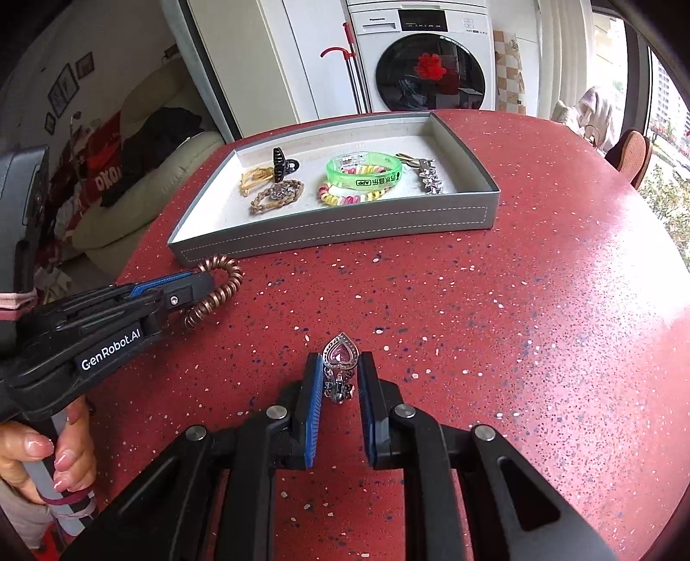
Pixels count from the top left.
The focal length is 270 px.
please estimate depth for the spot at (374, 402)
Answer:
Roughly 8.1 cm from the viewpoint.
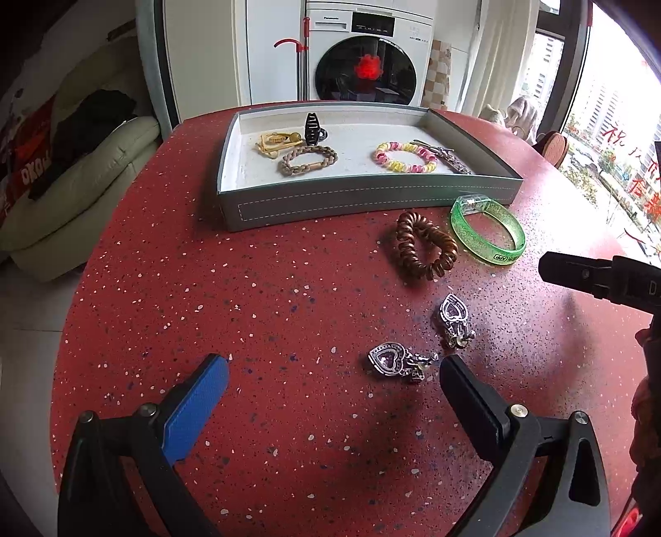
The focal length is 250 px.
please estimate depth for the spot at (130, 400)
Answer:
Roughly 10.3 cm from the viewpoint.
